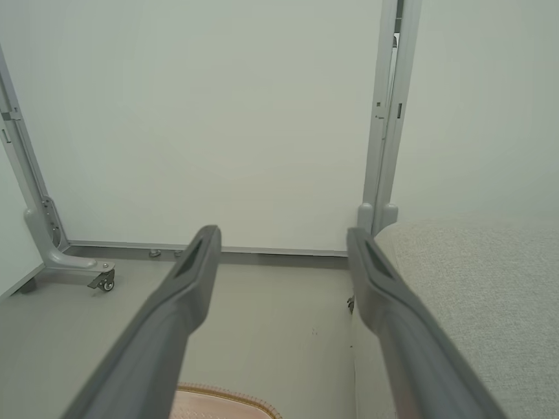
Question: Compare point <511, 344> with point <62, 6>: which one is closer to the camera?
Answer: point <511, 344>

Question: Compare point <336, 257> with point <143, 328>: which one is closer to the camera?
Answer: point <143, 328>

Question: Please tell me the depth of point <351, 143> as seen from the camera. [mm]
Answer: ~821 mm

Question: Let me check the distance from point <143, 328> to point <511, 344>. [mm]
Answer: ~360 mm

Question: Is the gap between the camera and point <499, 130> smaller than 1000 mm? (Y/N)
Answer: Y

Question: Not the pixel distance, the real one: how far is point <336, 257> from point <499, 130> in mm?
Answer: ~566 mm

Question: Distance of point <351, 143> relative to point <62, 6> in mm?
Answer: ~791 mm

